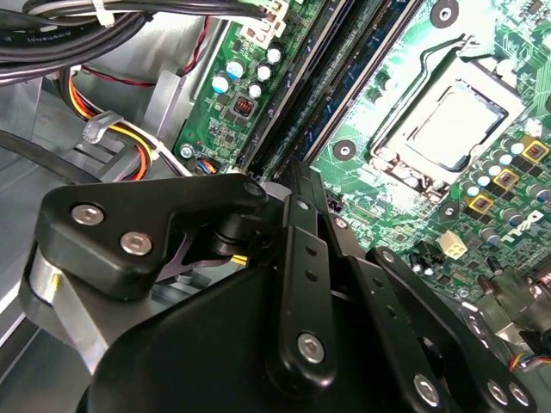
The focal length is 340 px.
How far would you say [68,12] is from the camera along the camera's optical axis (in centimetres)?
10.1

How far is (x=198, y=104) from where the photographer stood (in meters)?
0.174

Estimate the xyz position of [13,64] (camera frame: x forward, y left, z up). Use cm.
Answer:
(10.6, 8.2, 4.4)

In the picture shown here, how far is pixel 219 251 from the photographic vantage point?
0.109 meters

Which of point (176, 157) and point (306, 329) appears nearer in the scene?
point (306, 329)

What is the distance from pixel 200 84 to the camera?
176 mm

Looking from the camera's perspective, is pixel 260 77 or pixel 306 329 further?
pixel 260 77

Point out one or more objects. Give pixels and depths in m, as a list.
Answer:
- processor socket (452, 129): 0.170 m

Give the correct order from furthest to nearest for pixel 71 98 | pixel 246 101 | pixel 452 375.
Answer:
pixel 246 101 → pixel 71 98 → pixel 452 375

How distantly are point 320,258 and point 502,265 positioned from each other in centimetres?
19.0

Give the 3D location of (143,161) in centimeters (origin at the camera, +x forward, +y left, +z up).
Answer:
(16.7, 6.4, 2.1)

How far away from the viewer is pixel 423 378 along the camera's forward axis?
2.62 inches

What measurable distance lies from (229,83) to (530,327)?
22.7 centimetres

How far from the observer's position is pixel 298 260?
3.41 inches

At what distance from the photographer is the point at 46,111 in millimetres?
180

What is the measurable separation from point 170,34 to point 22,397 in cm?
19.0

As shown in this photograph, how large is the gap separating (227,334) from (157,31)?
16.2cm

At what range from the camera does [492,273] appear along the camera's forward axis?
22.5 centimetres
